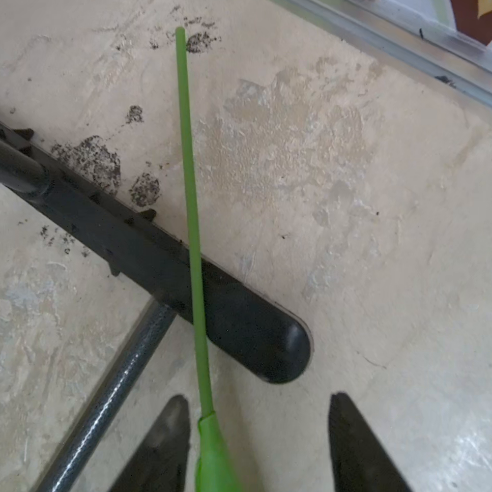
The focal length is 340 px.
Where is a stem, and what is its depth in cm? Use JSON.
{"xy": [181, 33], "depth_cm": 22.4}
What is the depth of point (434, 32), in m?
0.248
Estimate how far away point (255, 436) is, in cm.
15.5
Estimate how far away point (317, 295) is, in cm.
16.7
